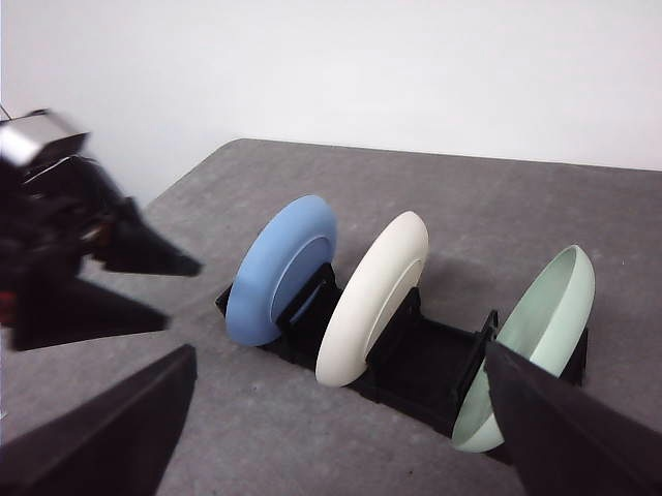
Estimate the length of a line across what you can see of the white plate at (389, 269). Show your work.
Real size ≈ 18.5 cm
Edges: (322, 382), (420, 219)
Apparent size = sqrt((420 - 322)^2 + (382 - 219)^2) = 190 px
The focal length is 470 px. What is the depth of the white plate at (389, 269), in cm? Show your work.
Depth = focal length * real size / apparent size = 470 * 18.5 / 190 = 45.8 cm
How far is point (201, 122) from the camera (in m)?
1.19
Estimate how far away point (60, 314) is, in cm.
26.4
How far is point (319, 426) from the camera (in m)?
0.51
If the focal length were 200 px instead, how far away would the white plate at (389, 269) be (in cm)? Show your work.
Depth = focal length * real size / apparent size = 200 * 18.5 / 190 = 19.5 cm
